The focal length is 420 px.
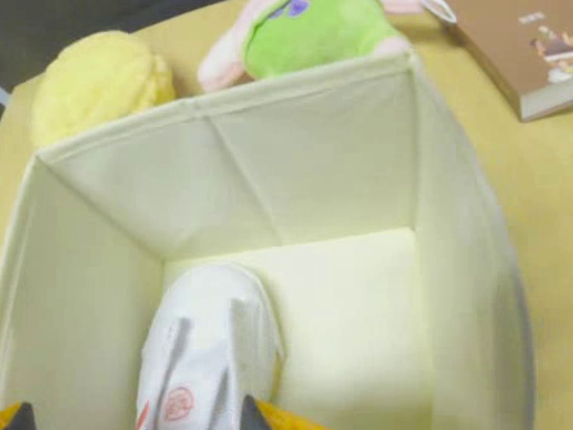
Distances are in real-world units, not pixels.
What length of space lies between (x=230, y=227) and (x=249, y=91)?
13.1 centimetres

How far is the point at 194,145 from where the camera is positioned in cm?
20.8

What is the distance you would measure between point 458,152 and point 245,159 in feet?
0.370

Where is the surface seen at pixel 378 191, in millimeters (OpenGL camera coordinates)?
(57, 16, -254)

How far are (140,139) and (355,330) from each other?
192mm

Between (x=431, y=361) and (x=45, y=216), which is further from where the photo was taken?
(x=431, y=361)

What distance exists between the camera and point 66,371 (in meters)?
0.185

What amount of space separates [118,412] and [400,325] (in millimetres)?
194

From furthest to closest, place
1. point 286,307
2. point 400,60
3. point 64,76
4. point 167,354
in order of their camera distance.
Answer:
point 64,76
point 286,307
point 167,354
point 400,60

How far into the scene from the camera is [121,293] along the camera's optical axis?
0.250 metres

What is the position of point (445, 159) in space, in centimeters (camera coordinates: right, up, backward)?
(7.0, 2.7, -17.1)

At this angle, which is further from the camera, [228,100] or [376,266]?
[376,266]

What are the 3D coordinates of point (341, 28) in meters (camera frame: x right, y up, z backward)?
(0.055, 0.163, -0.300)

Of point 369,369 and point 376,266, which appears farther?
point 376,266

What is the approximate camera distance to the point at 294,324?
0.283 meters

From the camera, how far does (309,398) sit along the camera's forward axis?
25.5 centimetres

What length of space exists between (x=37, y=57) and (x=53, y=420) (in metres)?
0.775

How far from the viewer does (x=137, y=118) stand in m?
0.187

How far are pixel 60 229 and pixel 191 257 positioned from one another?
0.130 m

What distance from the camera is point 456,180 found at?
0.162m

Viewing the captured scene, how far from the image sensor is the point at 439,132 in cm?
16.8

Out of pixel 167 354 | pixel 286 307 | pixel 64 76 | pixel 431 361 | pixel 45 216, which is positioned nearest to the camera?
pixel 45 216

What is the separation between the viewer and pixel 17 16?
0.560m
